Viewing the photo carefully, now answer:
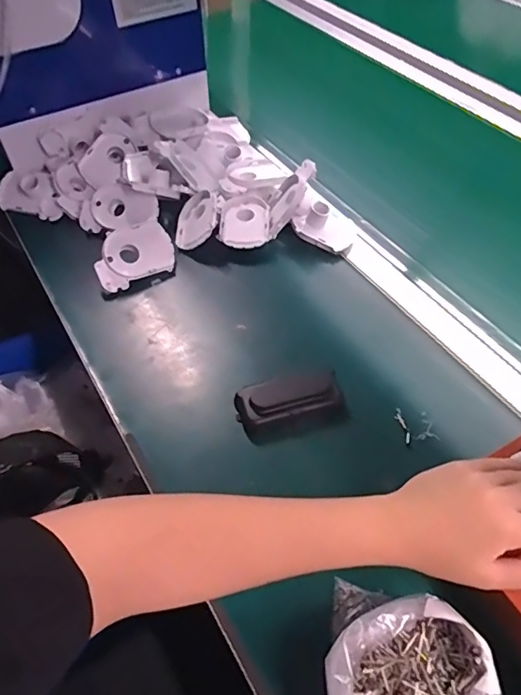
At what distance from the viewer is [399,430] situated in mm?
484

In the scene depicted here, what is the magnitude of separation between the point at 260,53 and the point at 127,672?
1452 mm

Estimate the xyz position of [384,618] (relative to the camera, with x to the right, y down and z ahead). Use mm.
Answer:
(84, 185, 335)

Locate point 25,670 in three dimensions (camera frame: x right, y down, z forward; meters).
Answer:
(-0.124, 0.170, 0.258)

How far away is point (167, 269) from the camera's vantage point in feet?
2.02

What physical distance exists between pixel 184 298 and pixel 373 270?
24.4cm

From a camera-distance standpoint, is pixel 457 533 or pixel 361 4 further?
pixel 361 4

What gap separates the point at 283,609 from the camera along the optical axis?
383 millimetres

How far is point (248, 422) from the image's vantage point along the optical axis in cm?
48.0

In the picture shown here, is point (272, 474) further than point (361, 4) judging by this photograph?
No

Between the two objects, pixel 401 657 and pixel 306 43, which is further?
pixel 306 43

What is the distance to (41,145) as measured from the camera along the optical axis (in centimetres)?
65.7

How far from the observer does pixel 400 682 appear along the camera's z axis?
0.32 meters

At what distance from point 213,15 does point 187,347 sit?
3.734 feet

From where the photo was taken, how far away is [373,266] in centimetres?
64.1

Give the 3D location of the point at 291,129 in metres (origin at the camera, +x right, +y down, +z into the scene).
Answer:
(0.097, -0.678, 1.527)

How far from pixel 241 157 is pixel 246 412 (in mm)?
389

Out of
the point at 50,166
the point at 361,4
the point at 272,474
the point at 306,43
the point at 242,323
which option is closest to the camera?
the point at 272,474

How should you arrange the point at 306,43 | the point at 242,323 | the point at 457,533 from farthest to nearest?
the point at 306,43
the point at 242,323
the point at 457,533

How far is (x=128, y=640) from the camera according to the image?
1.776ft

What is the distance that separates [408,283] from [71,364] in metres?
0.49

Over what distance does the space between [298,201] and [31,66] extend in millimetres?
385

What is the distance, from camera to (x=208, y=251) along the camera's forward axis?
0.62m
